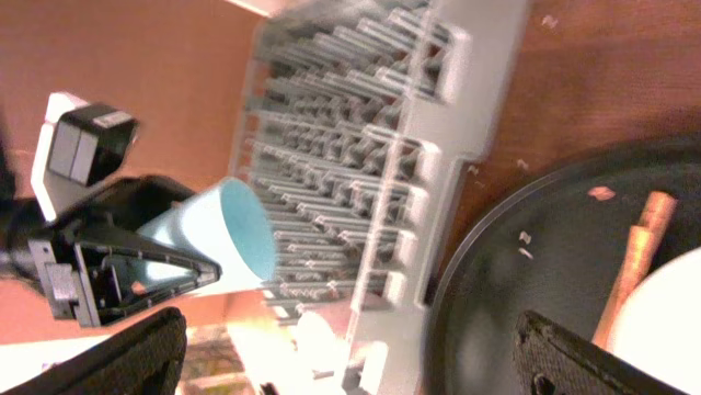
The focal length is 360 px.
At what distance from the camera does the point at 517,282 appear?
The camera is 29.2cm from the point at 517,282.
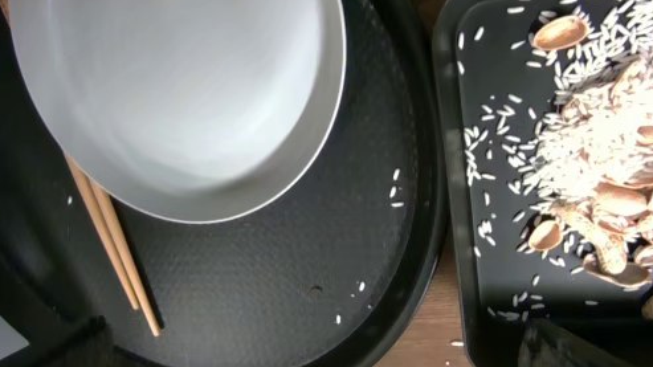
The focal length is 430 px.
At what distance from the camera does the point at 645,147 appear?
The camera is 18.5cm from the point at 645,147.
